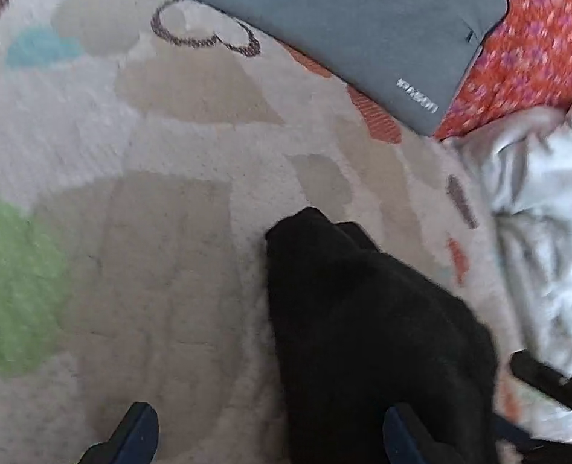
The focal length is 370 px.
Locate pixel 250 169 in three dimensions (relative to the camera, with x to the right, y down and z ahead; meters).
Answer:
(-0.020, -0.037, 0.216)

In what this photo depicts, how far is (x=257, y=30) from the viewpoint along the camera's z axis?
1.142 ft

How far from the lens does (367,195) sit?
11.57 inches

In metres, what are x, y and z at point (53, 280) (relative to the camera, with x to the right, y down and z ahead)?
(-0.087, 0.014, 0.120)

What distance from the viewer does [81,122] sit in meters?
0.168

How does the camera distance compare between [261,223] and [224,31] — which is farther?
[224,31]

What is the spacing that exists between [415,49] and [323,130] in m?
0.227

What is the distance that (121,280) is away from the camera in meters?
0.135

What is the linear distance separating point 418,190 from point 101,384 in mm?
353

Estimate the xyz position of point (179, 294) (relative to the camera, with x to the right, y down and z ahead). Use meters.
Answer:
(-0.044, 0.025, 0.146)

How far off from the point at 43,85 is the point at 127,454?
196 mm

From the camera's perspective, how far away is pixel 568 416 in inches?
13.94

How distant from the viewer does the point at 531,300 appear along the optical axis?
428 millimetres

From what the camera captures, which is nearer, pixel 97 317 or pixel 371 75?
pixel 97 317

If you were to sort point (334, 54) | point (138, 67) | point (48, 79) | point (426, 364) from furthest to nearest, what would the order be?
point (334, 54), point (138, 67), point (48, 79), point (426, 364)

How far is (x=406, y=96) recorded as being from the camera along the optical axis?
0.437m

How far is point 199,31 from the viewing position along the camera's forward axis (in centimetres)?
28.2

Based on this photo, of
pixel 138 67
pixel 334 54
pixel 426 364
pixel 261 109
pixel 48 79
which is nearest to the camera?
pixel 426 364

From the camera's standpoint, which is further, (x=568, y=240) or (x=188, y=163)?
(x=568, y=240)

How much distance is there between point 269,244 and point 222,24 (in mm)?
254

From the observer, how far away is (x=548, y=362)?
38.0cm

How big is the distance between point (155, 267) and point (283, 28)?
31.8cm

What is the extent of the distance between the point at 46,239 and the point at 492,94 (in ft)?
2.227
